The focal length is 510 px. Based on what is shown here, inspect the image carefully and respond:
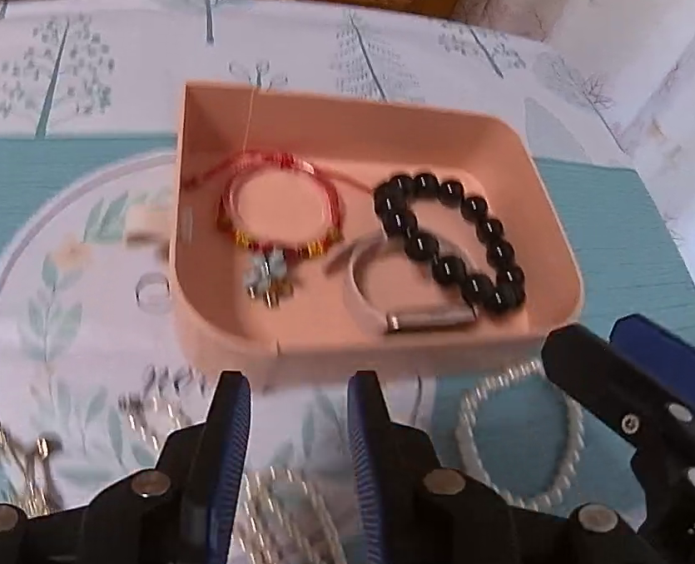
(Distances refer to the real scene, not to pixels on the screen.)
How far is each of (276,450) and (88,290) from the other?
0.107m

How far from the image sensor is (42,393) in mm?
178

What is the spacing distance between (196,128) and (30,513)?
0.624 ft

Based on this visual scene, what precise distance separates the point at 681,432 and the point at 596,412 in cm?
3.2

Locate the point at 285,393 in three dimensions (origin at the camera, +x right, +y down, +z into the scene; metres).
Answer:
(-0.025, 0.047, 0.208)

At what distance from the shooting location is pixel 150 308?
8.28 inches

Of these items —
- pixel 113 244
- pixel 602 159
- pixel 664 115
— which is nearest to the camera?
pixel 113 244

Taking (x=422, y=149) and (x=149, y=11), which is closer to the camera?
(x=422, y=149)

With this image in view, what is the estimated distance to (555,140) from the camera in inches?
13.92

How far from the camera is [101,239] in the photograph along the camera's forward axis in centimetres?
21.9

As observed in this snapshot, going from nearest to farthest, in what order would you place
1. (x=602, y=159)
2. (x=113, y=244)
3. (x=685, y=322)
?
(x=113, y=244) < (x=685, y=322) < (x=602, y=159)

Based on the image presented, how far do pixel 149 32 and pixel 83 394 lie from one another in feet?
0.824

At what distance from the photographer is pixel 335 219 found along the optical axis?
25.1 cm

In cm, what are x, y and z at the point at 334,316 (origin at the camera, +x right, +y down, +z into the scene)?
(-0.6, 1.5, 22.9)

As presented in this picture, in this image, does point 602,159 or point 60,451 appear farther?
point 602,159

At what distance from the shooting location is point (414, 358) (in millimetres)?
194

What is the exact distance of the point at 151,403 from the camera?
19.0 centimetres

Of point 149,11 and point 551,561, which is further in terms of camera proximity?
point 149,11

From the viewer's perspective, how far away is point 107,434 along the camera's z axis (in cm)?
17.9

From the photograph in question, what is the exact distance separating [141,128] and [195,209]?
2.74 inches

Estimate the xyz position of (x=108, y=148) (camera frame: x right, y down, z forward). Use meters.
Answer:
(-0.127, -0.071, 0.246)

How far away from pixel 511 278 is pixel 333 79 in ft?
0.573

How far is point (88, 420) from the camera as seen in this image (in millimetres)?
179
